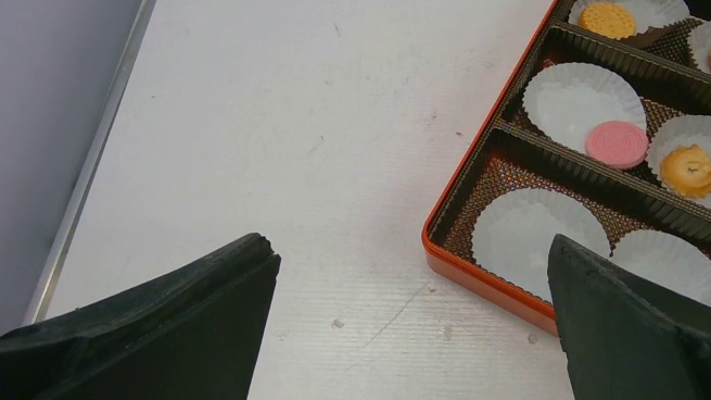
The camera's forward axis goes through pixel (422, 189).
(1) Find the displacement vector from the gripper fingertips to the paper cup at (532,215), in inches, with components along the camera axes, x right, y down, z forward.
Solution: (3.4, 0.1, 7.9)
